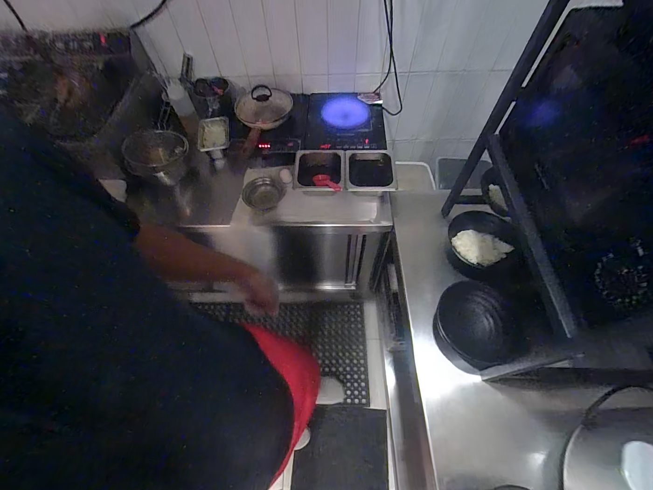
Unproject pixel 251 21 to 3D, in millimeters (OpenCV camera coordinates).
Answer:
(-185, -549, 690)

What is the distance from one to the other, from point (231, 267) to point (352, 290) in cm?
88.5

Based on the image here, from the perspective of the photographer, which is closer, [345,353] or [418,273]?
[418,273]

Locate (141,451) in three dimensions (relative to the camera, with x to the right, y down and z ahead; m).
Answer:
(-0.271, 0.303, 0.410)

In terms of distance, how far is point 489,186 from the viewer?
0.768m

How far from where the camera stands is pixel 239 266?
0.639 meters

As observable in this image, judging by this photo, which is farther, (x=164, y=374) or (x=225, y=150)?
(x=225, y=150)

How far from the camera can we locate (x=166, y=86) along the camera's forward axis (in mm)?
1131

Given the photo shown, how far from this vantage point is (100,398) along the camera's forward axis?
0.420 meters

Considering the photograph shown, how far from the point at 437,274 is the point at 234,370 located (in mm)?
977

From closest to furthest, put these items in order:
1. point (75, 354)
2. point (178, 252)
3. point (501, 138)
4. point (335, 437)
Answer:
point (75, 354), point (178, 252), point (501, 138), point (335, 437)

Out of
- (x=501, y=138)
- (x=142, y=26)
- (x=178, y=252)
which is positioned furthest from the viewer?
(x=142, y=26)

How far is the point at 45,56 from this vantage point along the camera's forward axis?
107.0cm

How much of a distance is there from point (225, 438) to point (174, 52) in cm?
130.3

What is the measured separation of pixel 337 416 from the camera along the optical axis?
135.4cm

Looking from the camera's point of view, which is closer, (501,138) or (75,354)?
(75,354)

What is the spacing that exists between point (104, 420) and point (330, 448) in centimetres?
116.5

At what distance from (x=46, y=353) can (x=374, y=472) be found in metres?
1.309

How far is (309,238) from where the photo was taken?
1.263 meters

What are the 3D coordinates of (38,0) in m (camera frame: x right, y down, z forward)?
(-1.061, -0.900, 1.031)

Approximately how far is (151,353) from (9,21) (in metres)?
1.459

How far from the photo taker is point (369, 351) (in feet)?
5.064

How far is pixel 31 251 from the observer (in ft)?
1.391
